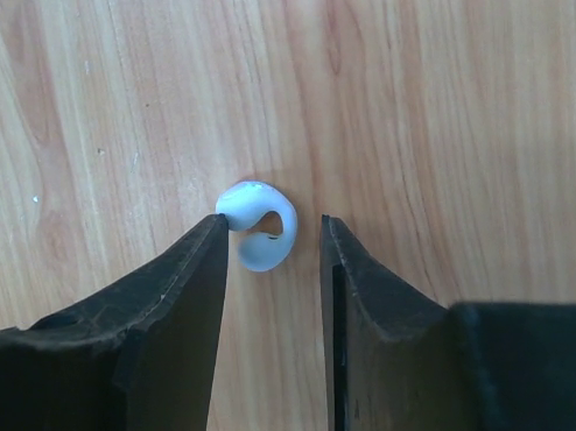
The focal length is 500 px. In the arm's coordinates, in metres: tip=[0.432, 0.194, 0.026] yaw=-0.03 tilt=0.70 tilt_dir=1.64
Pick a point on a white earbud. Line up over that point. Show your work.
White earbud: pixel (260, 226)
Going straight down, the gripper lands at: (271, 227)
Offset right in the picture ~ -0.003 m
Offset up in the picture ~ 0.000 m
Picture right, in the arm's axes = (cos(yaw), sin(yaw)) = (cos(-0.03), sin(-0.03)) = (1.000, -0.030)
Picture up, in the arm's axes = (-sin(yaw), cos(yaw)) = (0.030, 1.000)
Move = offset right * picture right + offset up * picture up = -0.003 * (1.000, -0.030) + 0.000 * (0.030, 1.000) = (-0.003, 0.000) m
Goal = tip + move = (0.432, 0.194) + (-0.003, 0.000) = (0.429, 0.194) m
Length of the move = sqrt((-0.003)**2 + 0.000**2) = 0.003 m
Lined up before the move (within 0.02 m)? 0.003 < 0.02, so yes
